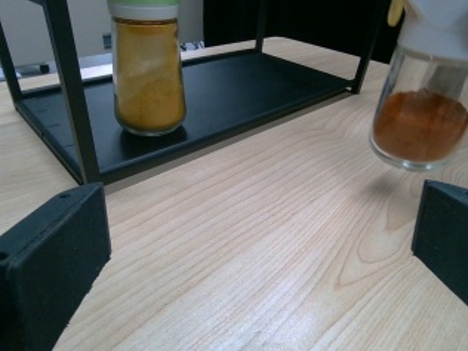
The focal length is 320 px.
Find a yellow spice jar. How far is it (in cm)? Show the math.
Position in the image: (144, 71)
Edge pixels: (112, 67), (179, 63)
Size in pixels = √((179 - 112)² + (67 - 63)²) = 67 px
Physical size ≈ 5.8 cm
Distance = focal length · physical size / size in pixels = 320 · 5.8 / 67 = 27.7 cm
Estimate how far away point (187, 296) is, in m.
0.186
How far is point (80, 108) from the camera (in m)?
0.209
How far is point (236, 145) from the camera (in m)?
0.329
